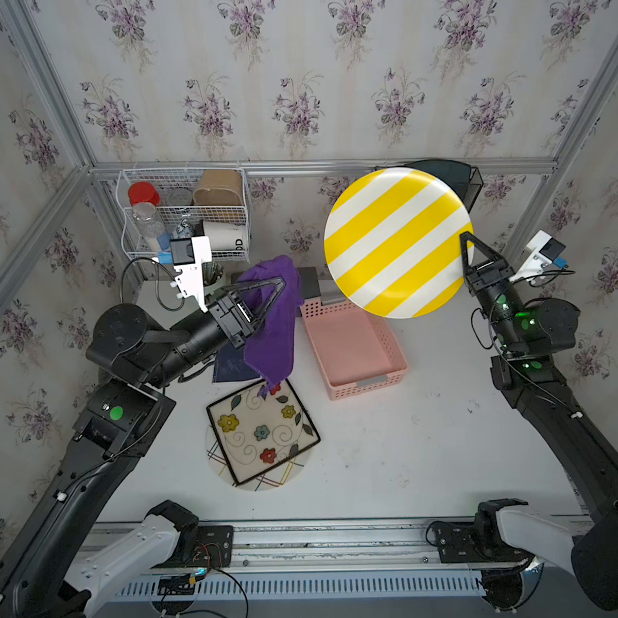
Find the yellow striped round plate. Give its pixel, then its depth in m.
(394, 239), 0.638 m
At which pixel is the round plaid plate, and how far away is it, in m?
(283, 473), 0.833 m
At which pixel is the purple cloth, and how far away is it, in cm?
(278, 330), 50.7 cm
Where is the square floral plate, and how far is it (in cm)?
(256, 434), 87.8 cm
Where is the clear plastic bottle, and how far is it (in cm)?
(145, 222), 86.5 cm
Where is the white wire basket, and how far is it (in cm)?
(160, 204), 98.1 cm
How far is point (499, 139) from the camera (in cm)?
94.2
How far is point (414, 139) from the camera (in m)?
0.950
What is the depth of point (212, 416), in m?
0.904
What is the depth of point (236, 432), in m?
0.885
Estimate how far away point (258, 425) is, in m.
0.895
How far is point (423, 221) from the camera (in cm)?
63.8
